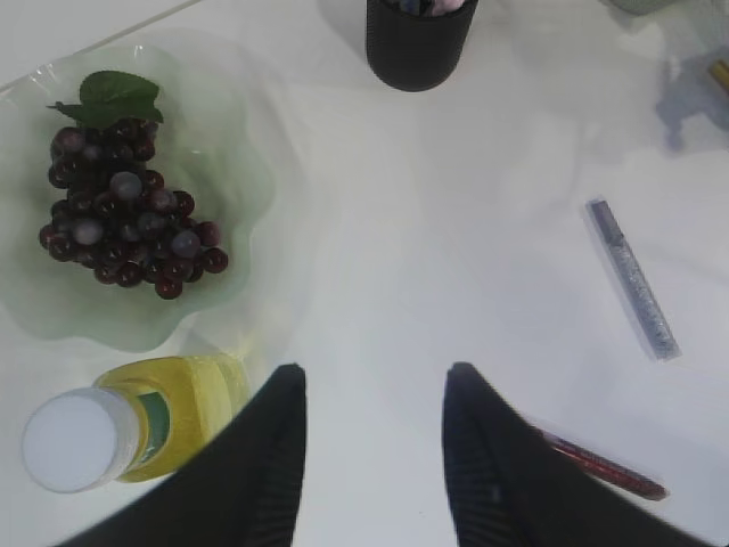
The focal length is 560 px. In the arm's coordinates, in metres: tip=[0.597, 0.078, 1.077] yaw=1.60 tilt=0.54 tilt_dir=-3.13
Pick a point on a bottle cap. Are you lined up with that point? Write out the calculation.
Bottle cap: at (82, 438)
Spot straight below the gripper: (366, 366)
Gap right in the image ≈ -0.113 m
Gap up in the image ≈ -0.023 m
Image right, in the arm's axes = (cos(yaw), sin(yaw)) = (cos(1.60), sin(1.60)) = (-0.029, 1.000)
Image up, in the arm's axes = (-sin(yaw), cos(yaw)) = (-1.000, -0.029)
Move = gap right × image right + gap up × image up = -0.113 × (-0.029, 1.000) + (-0.023) × (-1.000, -0.029) = (0.026, -0.112) m
Target = tip + move = (0.597, 0.078) + (0.026, -0.112) = (0.623, -0.034) m
Distance to move = √(0.026² + (-0.112)²) = 0.115 m
Lined up (within 0.02 m)? 0.115 ≥ 0.02, so no
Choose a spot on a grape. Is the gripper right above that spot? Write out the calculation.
Grape: at (125, 182)
Spot straight below the gripper: (366, 366)
Gap right in the image ≈ -0.156 m
Gap up in the image ≈ 0.118 m
Image right, in the arm's axes = (cos(yaw), sin(yaw)) = (cos(1.60), sin(1.60)) = (-0.029, 1.000)
Image up, in the arm's axes = (-sin(yaw), cos(yaw)) = (-1.000, -0.029)
Move = gap right × image right + gap up × image up = -0.156 × (-0.029, 1.000) + 0.118 × (-1.000, -0.029) = (-0.113, -0.159) m
Target = tip + move = (0.597, 0.078) + (-0.113, -0.159) = (0.484, -0.081) m
Distance to move = √((-0.113)² + (-0.159)²) = 0.195 m
Lined up (within 0.02 m)? 0.195 ≥ 0.02, so no
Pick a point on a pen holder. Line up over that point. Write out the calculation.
Pen holder: at (414, 51)
Spot straight below the gripper: (366, 366)
Gap right in the image ≈ 0.034 m
Gap up in the image ≈ 0.227 m
Image right, in the arm's axes = (cos(yaw), sin(yaw)) = (cos(1.60), sin(1.60)) = (-0.029, 1.000)
Image up, in the arm's axes = (-sin(yaw), cos(yaw)) = (-1.000, -0.029)
Move = gap right × image right + gap up × image up = 0.034 × (-0.029, 1.000) + 0.227 × (-1.000, -0.029) = (-0.228, 0.027) m
Target = tip + move = (0.597, 0.078) + (-0.228, 0.027) = (0.369, 0.105) m
Distance to move = √((-0.228)² + 0.027²) = 0.230 m
Lined up already (within 0.02 m)? 0.230 ≥ 0.02, so no
